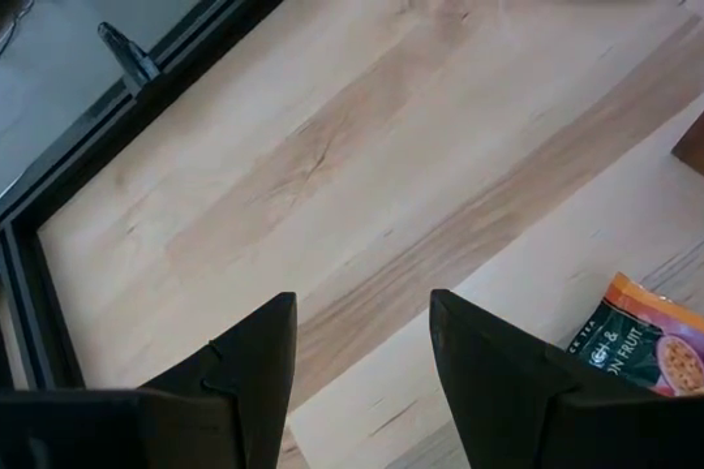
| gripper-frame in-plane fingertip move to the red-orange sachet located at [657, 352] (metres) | right: 0.112; down: 0.037 |
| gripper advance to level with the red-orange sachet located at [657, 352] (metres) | 0.035 |
